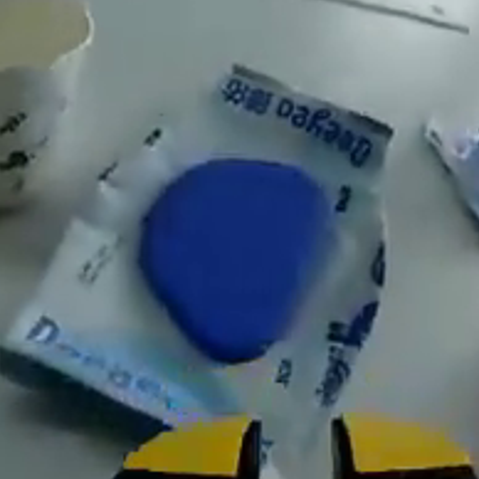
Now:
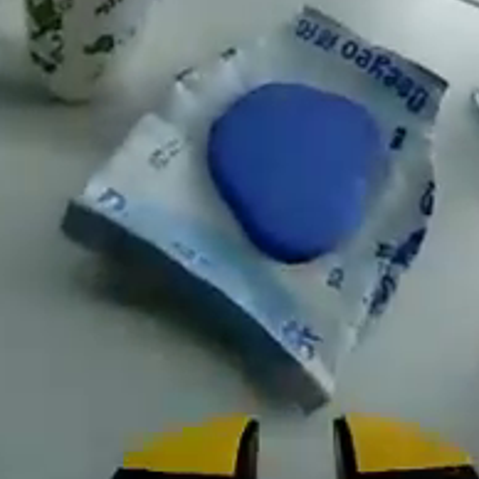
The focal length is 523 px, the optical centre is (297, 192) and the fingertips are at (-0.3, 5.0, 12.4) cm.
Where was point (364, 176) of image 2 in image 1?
[308, 250]
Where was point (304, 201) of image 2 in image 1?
[246, 292]
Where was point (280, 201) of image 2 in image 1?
[219, 297]
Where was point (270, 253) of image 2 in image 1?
[212, 354]
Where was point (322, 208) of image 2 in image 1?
[265, 297]
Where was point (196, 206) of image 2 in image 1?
[131, 317]
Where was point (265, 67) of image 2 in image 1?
[194, 145]
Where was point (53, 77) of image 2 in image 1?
out of view
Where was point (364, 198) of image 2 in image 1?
[310, 275]
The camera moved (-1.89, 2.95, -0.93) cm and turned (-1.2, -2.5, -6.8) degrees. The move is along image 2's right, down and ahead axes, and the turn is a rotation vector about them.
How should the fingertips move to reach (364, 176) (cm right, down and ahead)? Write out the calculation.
Match in image 1: (308, 250)
Lens distortion: small
Corrected for the turn = (308, 250) rotated by (1.2, 2.5, 6.8) degrees = (324, 241)
Shift in y = 241 - 176 = 65 px
Pixels from centre = 241 - 192 = 49 px
Depth = (focal length * move down - pixels from centre * move ahead) / shift = (523 * 2.95 - 49 * (-0.93)) / 65 = (1542.85 - (-45.57)) / 65 = 1588.42 / 65 = 24.4 cm
Right of the camera = (x - centre x) * depth / focal length = (364 - 297) * 24.4 / 523 = 3.1 cm
Down from the camera = (y - centre y) * depth / focal length = (176 - 192) * 24.4 / 523 = -0.7 cm
From the fingertips = (right, down, depth) - fingertips = (3.1, -0.7, 24.4) - (-0.3, 5.0, 12.4) = (3.4, -5.7, 12.0) cm
Would the fingertips close on that exact spot? no
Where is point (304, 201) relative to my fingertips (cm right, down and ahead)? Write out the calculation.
Match in image 1: (246, 292)
Lens distortion: small
Corrected for the turn = (246, 292) rotated by (1.2, 2.5, 6.8) degrees = (258, 275)
Shift in y = 275 - 201 = 74 px
Pixels from centre = 275 - 192 = 83 px
Depth = (focal length * move down - pixels from centre * move ahead) / shift = (523 * 2.95 - 83 * (-0.93)) / 74 = (1542.85 - (-77.19)) / 74 = 1620.04 / 74 = 21.9 cm
Right of the camera = (x - centre x) * depth / focal length = (304 - 297) * 21.9 / 523 = 0.3 cm
Down from the camera = (y - centre y) * depth / focal length = (201 - 192) * 21.9 / 523 = 0.4 cm
From the fingertips = (right, down, depth) - fingertips = (0.3, 0.4, 21.9) - (-0.3, 5.0, 12.4) = (0.6, -4.6, 9.5) cm
Would the fingertips close on that exact spot? no
